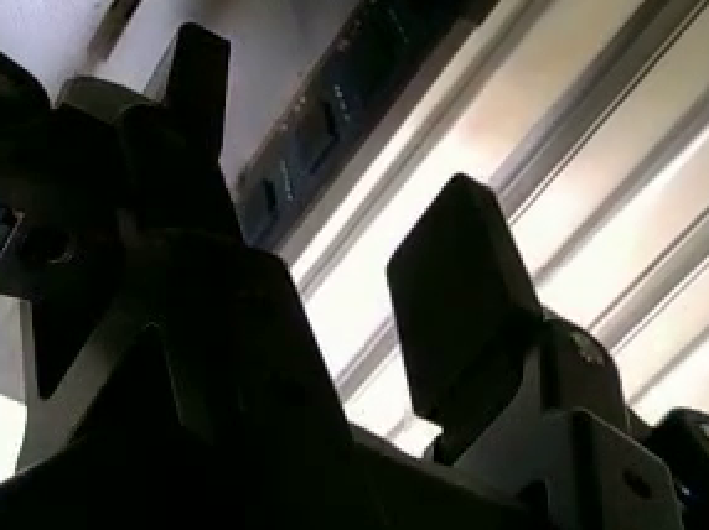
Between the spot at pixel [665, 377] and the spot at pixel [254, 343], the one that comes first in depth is the spot at pixel [254, 343].
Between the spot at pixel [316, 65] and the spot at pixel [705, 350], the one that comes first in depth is the spot at pixel [316, 65].
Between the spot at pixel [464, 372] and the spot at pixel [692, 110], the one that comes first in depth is the spot at pixel [464, 372].
